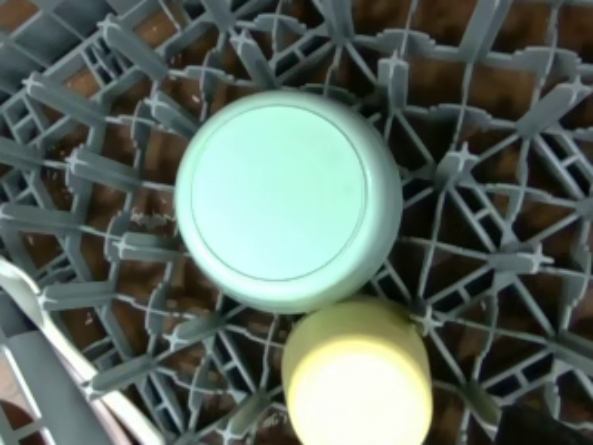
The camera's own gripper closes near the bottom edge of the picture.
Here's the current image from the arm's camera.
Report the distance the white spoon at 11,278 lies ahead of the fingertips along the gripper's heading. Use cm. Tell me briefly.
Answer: Approx. 23.4 cm.
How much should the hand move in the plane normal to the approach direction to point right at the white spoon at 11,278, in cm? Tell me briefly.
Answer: Move 12.4 cm to the left and 11.1 cm down.
